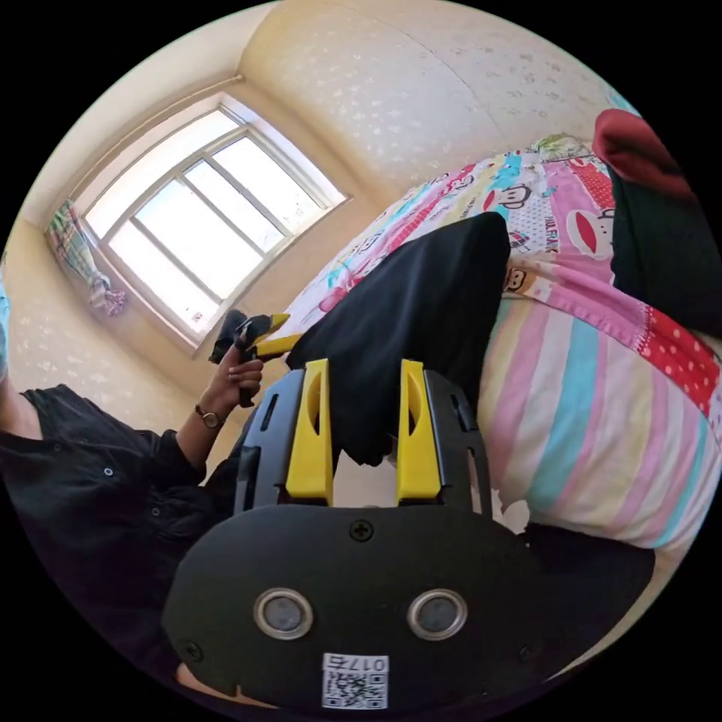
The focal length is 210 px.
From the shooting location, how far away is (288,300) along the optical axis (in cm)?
137.0

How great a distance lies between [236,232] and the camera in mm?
1220

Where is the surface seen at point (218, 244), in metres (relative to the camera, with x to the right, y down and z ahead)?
(-1.046, -0.918, 1.186)

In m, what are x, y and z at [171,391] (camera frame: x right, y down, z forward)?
(-1.220, 0.144, 1.028)

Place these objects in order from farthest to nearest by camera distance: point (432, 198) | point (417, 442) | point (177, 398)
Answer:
point (177, 398), point (432, 198), point (417, 442)

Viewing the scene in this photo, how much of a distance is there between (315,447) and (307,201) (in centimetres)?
204.9

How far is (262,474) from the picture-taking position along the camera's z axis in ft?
0.20

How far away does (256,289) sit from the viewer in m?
1.27

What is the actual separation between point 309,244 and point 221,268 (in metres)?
0.68

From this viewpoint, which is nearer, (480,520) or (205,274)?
(480,520)

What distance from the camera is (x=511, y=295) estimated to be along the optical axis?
19.4 centimetres

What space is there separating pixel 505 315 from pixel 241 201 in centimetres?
191.1

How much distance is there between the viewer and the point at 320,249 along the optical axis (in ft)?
4.54

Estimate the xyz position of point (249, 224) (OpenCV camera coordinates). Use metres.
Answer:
(-0.850, -1.110, 1.259)

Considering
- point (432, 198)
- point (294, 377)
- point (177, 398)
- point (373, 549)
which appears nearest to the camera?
point (373, 549)

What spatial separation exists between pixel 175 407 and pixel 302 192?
1912mm

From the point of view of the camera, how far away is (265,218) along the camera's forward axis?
130.8cm

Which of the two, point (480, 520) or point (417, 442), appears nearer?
point (480, 520)

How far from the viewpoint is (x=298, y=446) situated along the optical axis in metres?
0.07

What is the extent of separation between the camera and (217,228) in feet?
3.76

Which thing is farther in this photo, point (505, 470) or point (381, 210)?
point (381, 210)

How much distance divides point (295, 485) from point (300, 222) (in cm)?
194.1

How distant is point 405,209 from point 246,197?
1.28 meters
